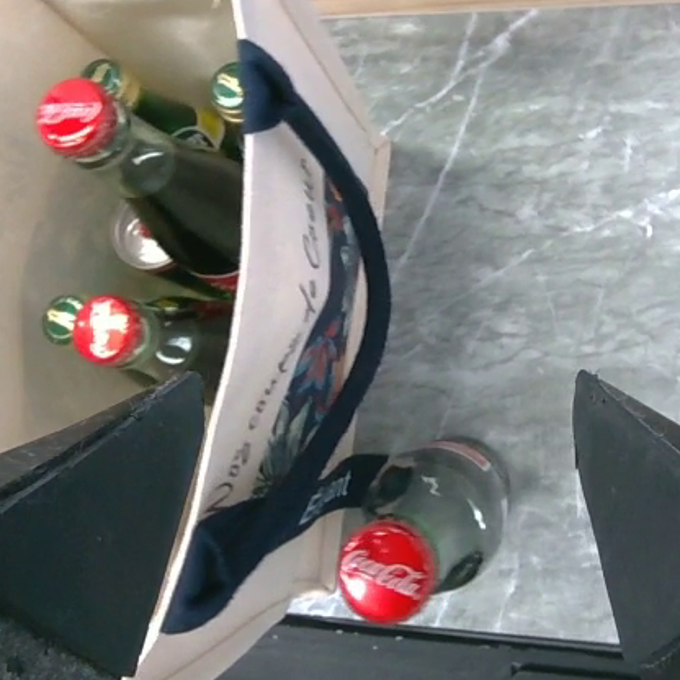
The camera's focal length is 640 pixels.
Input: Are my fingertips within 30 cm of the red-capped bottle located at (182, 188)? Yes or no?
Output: yes
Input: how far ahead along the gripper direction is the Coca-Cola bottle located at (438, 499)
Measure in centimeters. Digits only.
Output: 1.8
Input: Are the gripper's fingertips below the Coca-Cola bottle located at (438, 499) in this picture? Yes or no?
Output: no
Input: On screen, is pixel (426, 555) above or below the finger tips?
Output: below
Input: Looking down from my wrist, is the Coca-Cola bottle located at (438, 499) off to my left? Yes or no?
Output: no
